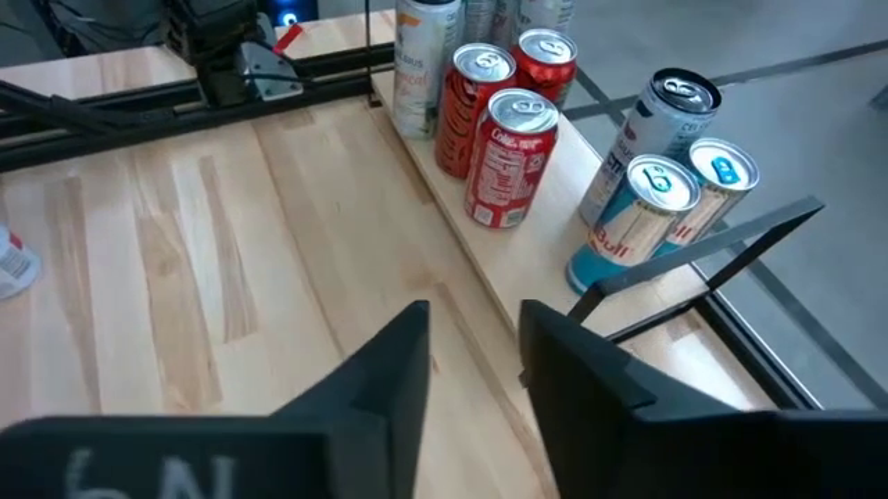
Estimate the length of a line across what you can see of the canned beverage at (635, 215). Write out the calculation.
Physical span ≈ 13.7 cm
Edge pixels: (571, 287), (680, 165)
Span in pixels = √((680 − 571)² + (287 − 165)²) = 164 px
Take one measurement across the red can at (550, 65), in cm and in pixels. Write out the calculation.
Physical span ≈ 6.0 cm
Edge pixels: (515, 45), (573, 78)
Span in pixels = √((573 − 515)² + (78 − 45)²) = 67 px
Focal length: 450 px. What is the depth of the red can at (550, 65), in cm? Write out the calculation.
Distance from the camera = focal length × physical span / span in pixels = 450 × 6.0 / 67 = 40.3 cm
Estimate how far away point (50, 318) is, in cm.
39.4
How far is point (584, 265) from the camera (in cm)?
38.4
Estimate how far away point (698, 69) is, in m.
2.232
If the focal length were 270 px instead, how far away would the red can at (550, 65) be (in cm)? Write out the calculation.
Distance from the camera = focal length × physical span / span in pixels = 270 × 6.0 / 67 = 24.2 cm
